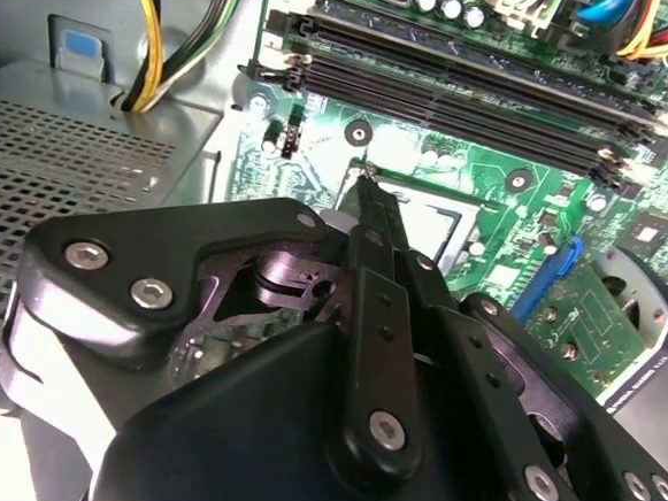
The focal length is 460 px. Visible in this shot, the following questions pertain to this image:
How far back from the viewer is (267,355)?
0.079 m

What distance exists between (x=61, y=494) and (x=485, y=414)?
0.340 ft

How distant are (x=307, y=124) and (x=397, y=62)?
4.5 cm

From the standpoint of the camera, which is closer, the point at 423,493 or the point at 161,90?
the point at 423,493

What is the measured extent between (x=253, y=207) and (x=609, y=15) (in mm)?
123

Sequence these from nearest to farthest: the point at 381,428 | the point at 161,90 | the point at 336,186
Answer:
the point at 381,428
the point at 161,90
the point at 336,186

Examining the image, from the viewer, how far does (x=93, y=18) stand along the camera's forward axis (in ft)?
0.589

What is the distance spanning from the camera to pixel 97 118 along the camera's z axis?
0.166m

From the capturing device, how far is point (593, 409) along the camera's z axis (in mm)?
100

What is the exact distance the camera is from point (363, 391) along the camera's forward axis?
0.233 feet

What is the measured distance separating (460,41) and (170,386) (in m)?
0.146

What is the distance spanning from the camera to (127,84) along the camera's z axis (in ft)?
0.639

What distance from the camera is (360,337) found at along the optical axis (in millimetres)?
83

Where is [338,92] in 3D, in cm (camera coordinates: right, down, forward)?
(0.2, -6.3, 17.8)

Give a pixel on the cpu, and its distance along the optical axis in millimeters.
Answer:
[432,226], 213 millimeters

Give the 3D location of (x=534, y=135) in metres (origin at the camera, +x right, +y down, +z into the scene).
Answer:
(0.082, -0.047, 0.184)

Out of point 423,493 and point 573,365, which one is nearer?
point 423,493

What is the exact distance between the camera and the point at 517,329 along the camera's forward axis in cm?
11.9
